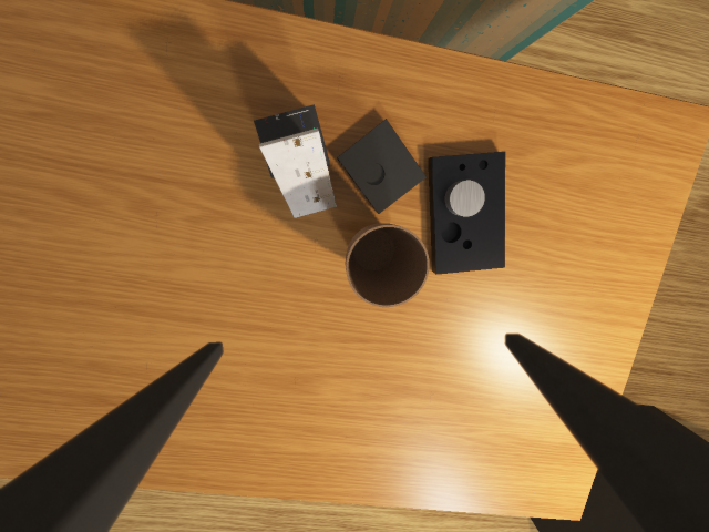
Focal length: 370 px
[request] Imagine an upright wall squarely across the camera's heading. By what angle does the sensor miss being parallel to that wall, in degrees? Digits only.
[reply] 77
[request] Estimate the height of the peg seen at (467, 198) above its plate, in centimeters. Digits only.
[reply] 2.0
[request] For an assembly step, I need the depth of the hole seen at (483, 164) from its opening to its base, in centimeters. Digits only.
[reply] 0.8
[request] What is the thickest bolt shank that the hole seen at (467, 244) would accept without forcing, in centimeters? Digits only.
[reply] 1.3
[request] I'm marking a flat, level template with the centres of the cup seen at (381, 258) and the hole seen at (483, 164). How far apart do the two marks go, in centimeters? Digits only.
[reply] 18.2
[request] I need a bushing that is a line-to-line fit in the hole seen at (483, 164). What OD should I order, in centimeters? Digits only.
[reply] 1.2
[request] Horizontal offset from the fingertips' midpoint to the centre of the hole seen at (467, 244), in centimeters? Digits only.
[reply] 18.5
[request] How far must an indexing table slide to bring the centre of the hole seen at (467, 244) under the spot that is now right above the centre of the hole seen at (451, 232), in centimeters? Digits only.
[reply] 2.9
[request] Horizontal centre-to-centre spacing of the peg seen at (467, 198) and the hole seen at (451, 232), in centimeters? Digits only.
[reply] 4.7
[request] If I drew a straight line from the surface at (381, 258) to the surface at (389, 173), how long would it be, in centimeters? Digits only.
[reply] 11.5
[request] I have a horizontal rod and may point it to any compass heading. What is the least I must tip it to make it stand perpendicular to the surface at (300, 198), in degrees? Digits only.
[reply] 32
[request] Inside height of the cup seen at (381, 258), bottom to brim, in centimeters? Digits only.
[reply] 11.3
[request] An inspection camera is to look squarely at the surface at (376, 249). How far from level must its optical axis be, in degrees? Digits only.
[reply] 90
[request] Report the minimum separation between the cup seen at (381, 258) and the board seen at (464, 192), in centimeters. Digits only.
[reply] 4.8
